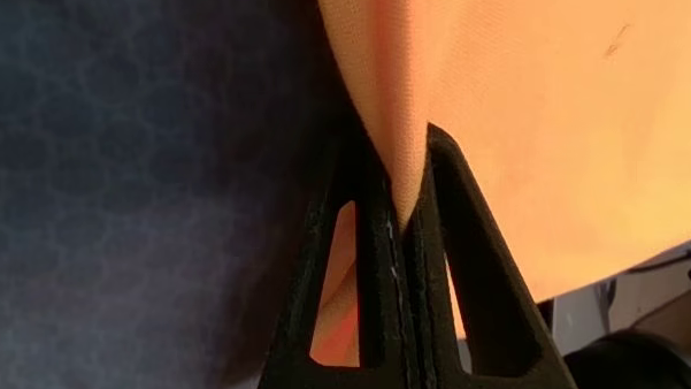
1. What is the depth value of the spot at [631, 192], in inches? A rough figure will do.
7
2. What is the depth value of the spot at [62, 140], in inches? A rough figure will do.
4
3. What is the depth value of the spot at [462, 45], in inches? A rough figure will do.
5
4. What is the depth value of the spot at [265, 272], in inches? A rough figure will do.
5
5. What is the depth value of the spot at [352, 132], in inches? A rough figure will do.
5
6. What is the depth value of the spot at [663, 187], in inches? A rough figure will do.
7
